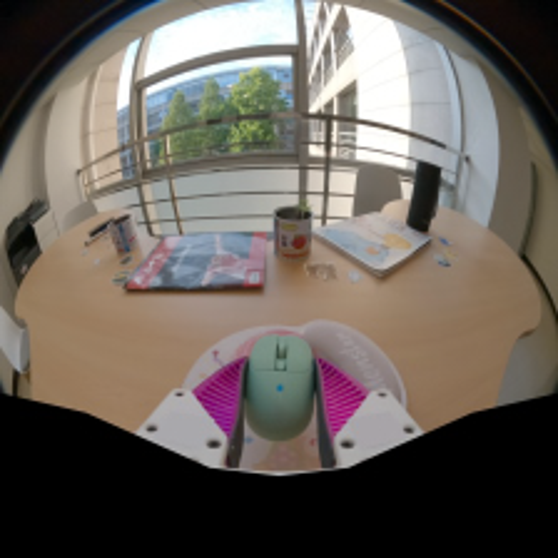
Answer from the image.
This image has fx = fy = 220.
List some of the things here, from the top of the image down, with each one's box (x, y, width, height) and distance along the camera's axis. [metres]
black cylindrical speaker: [406, 162, 35, 70]; 0.485 m
white chair: [351, 164, 50, 53]; 1.157 m
tin can: [274, 207, 37, 55]; 0.381 m
white book: [314, 212, 117, 65]; 0.460 m
tin can: [107, 214, 30, 40]; 0.436 m
red and grey magazine: [125, 232, 142, 59]; 0.417 m

